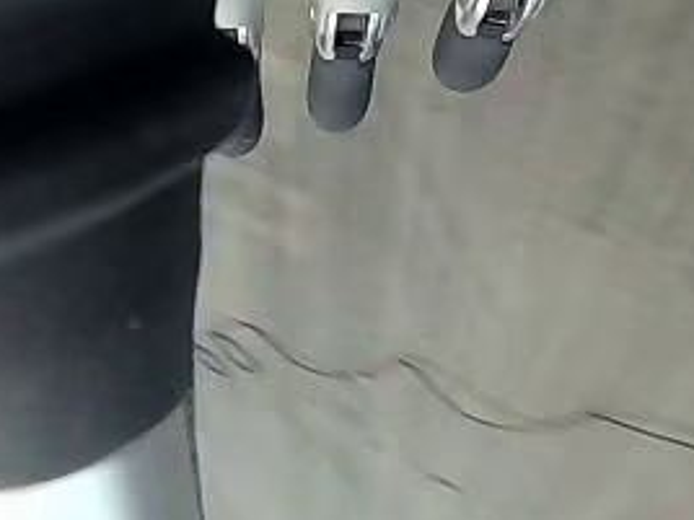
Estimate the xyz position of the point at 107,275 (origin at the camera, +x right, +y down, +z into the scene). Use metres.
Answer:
(-0.018, 0.001, 0.058)

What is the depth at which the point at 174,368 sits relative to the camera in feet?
0.254

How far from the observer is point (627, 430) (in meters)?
1.242

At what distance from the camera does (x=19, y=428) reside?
61mm

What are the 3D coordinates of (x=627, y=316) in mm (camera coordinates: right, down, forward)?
(338, 75, 1069)

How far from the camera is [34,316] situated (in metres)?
0.056

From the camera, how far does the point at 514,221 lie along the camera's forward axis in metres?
1.031

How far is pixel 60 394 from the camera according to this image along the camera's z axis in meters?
0.060

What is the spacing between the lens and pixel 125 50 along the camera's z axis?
2.05 inches

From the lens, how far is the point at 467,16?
0.186 metres

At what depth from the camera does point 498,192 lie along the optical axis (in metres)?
1.009

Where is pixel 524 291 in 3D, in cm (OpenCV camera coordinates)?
(22.7, 4.5, 111.7)
